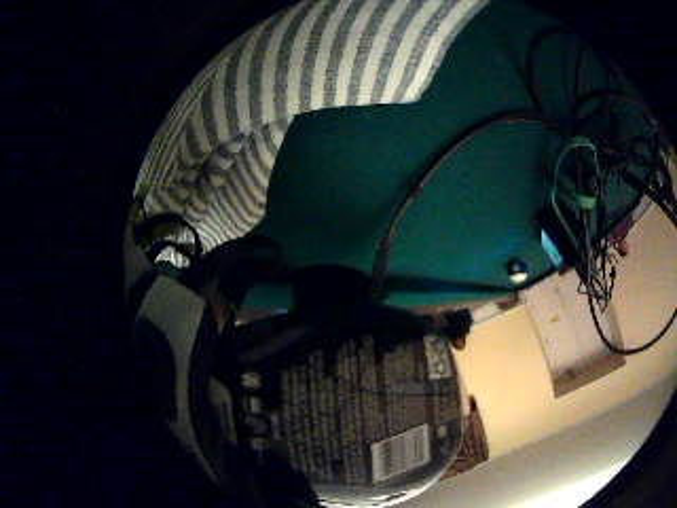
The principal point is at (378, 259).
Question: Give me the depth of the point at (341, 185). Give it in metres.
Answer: 0.116 m

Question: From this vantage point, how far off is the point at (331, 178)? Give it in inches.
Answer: 4.3 in

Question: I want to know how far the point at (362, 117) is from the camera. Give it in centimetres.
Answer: 7.7 cm

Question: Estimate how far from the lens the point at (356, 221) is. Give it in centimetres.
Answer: 14.7 cm

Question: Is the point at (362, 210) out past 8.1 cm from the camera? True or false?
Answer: true

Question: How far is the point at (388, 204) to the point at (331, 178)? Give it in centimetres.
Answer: 5.4 cm

